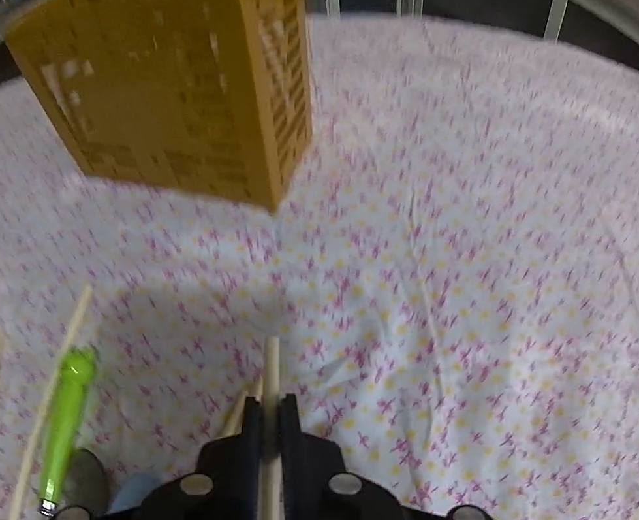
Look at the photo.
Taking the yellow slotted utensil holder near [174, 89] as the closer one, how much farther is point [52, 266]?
By about 44 mm.

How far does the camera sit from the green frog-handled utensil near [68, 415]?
Roughly 147 mm from the viewpoint.

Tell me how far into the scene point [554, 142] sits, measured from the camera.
Roughly 249 mm from the viewpoint.

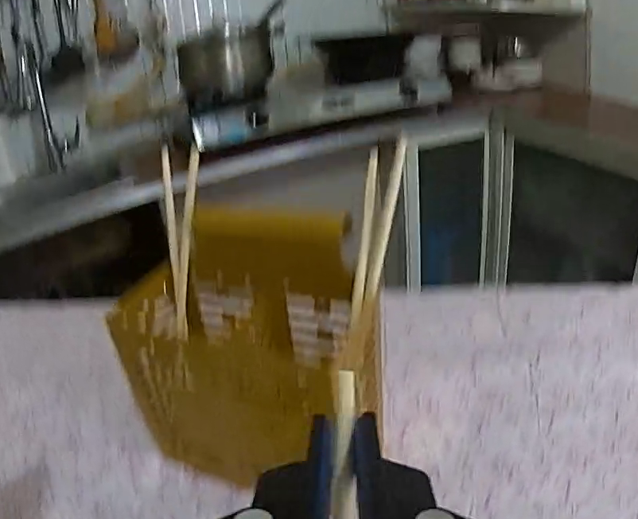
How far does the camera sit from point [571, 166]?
Roughly 1118 mm from the viewpoint.

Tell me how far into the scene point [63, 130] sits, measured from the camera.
Roughly 1275 mm from the viewpoint.

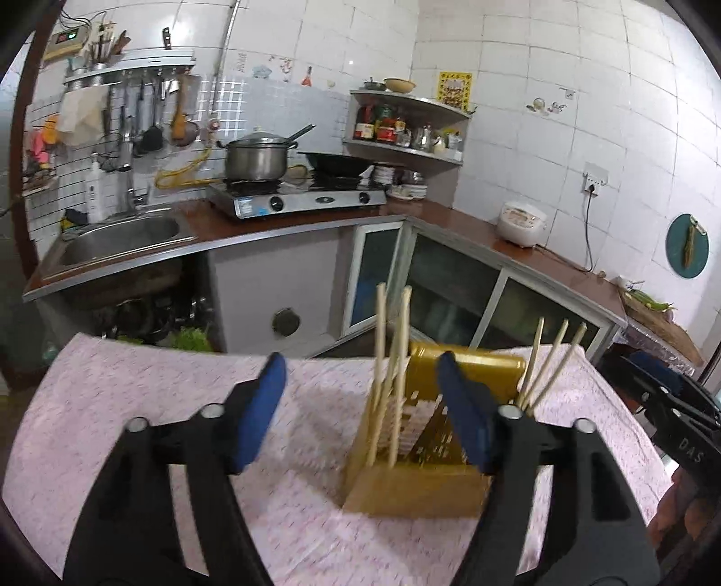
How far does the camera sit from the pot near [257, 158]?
Roughly 851 mm from the viewpoint.

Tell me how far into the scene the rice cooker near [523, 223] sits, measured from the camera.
Roughly 1092 mm from the viewpoint.

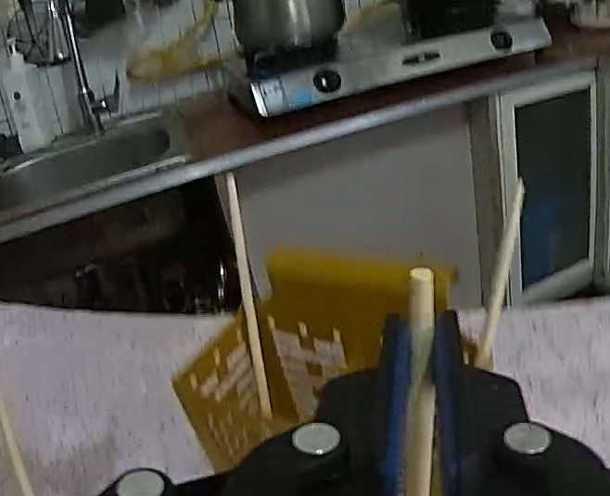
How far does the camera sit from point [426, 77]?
Roughly 1137 mm from the viewpoint.

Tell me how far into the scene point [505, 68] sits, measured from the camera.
Roughly 1148 mm from the viewpoint.

